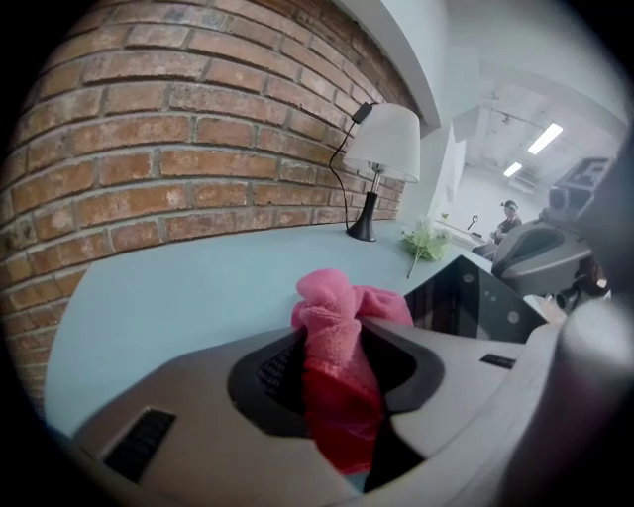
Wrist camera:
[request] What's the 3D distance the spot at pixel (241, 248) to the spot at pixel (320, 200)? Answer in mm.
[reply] 267
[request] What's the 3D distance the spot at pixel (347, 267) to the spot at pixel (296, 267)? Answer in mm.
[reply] 92
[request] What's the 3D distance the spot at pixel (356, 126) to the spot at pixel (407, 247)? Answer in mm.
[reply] 405
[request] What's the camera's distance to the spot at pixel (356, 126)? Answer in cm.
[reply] 38.2
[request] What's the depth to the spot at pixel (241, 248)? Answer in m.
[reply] 0.257
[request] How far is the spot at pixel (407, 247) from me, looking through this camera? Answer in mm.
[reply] 406
